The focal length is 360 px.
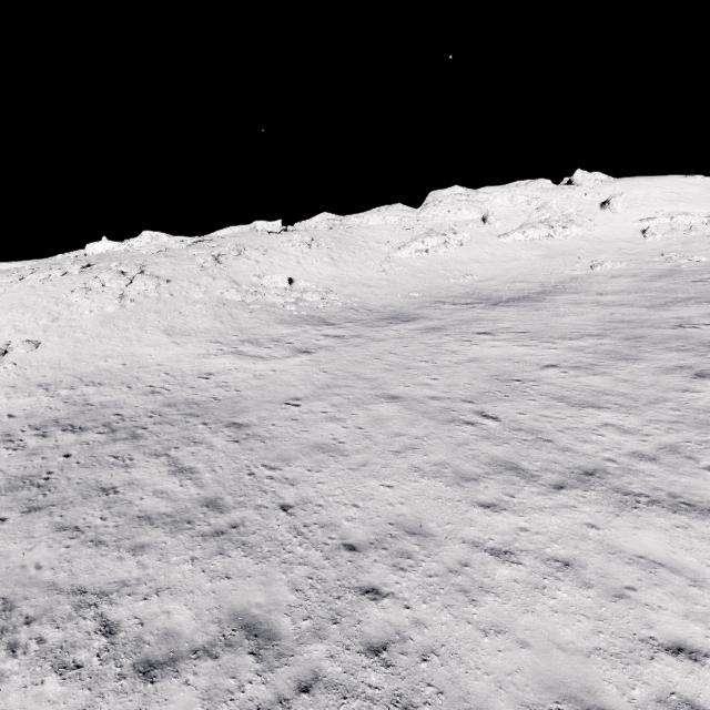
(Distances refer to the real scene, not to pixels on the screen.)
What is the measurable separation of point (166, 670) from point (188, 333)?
22.9 m

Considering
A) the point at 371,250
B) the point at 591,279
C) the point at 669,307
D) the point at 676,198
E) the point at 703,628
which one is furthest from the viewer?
the point at 676,198

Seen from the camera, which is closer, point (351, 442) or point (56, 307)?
point (351, 442)

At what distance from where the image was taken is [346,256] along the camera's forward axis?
146 ft

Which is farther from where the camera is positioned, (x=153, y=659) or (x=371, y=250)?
(x=371, y=250)

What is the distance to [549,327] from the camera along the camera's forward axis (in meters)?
22.7

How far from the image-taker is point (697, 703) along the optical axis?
19.2 feet

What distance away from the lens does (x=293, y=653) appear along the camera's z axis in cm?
657

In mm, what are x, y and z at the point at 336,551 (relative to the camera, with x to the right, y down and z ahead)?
(-442, 4750, 8562)

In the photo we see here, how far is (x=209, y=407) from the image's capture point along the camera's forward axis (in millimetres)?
15719

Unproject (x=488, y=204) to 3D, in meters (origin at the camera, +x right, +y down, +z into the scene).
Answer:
(23.22, -26.11, 61.66)

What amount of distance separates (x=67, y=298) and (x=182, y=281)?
9154 millimetres

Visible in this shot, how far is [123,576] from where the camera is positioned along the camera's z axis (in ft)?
26.5

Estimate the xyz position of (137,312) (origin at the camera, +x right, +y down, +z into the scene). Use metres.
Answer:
(-17.46, -3.42, 28.44)

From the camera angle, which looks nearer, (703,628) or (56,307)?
(703,628)

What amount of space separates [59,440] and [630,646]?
18.5 m

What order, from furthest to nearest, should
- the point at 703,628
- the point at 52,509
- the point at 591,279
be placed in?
the point at 591,279, the point at 52,509, the point at 703,628

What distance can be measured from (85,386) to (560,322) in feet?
94.7

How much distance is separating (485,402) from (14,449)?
61.3 feet

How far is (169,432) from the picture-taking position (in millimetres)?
13953

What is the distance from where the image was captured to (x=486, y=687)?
6.08 metres

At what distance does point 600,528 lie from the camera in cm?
902

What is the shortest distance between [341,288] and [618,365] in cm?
2472
